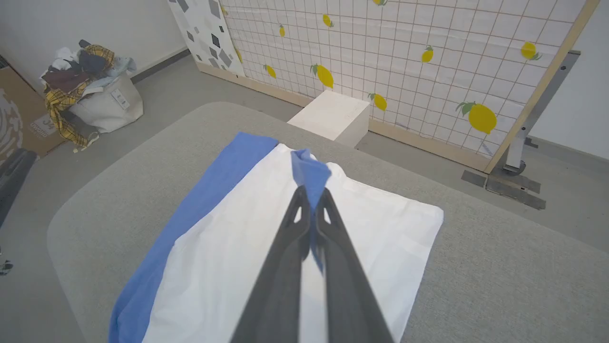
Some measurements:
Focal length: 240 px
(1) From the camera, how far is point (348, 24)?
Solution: Roughly 31 inches.
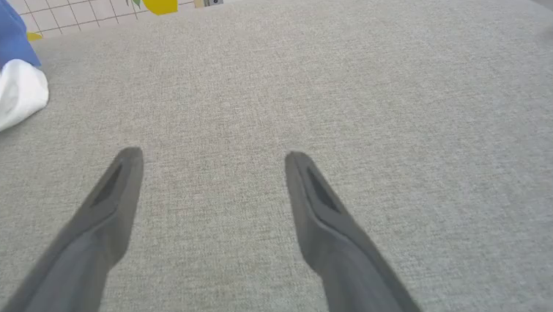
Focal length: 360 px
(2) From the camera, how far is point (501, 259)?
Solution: Roughly 7 inches.
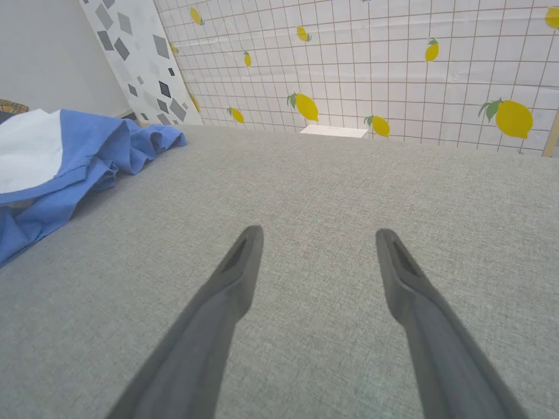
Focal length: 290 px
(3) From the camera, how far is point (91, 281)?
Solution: Roughly 9 inches.
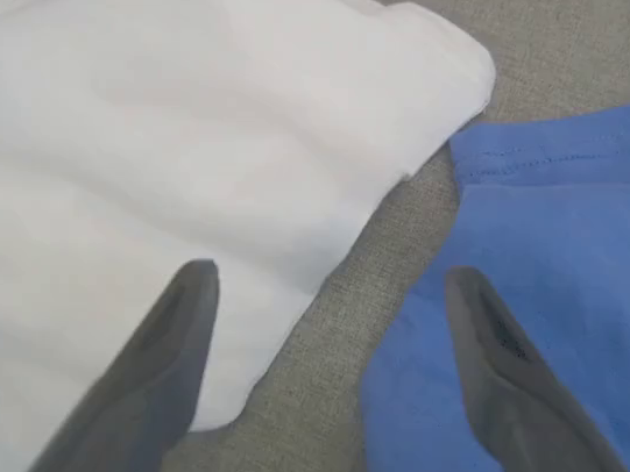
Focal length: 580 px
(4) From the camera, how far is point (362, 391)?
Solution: Roughly 7 inches.
